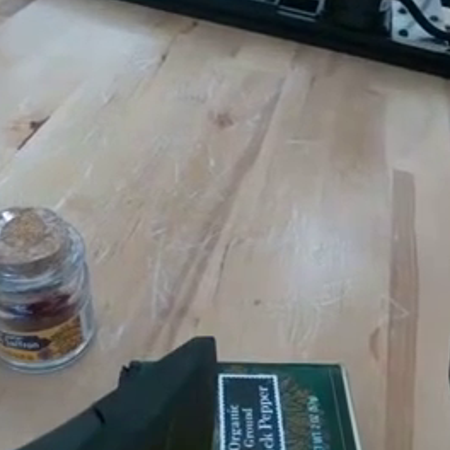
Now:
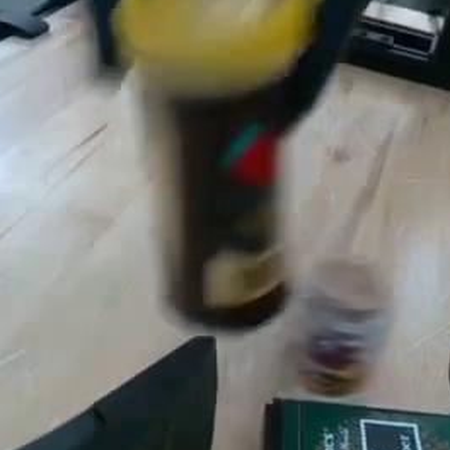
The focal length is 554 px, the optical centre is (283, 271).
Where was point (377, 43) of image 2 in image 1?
[263, 4]
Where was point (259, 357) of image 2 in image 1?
[129, 321]
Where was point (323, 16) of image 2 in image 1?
moved
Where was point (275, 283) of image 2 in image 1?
moved
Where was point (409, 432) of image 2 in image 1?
[269, 383]
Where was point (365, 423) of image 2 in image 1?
[224, 378]
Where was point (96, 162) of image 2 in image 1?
out of view
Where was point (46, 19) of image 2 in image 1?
out of view
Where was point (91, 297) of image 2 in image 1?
out of view
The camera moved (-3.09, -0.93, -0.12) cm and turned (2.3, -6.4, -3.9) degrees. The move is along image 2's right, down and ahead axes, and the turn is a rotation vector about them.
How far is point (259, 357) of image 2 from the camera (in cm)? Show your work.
In image 1: (129, 321)
Lens distortion: small
With the camera's turn undone = (129, 321) rotated by (-2.3, 6.4, 3.9) degrees = (190, 334)
Shift in x = 190 - 259 = -69 px
Pixels from centre = 190 - 283 = -93 px
Depth = (focal length × move right - pixels from centre × move ahead) / shift = (554 × (-3.09) - (-93) × (-0.12)) / (-69) = (-1711.86 - 11.16) / (-69) = -1723.02 / (-69) = 25.0 cm
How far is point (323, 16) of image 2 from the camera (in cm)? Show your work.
In image 1: it moved, so can't triangulate
Depth by eye ≈ 13.3 cm
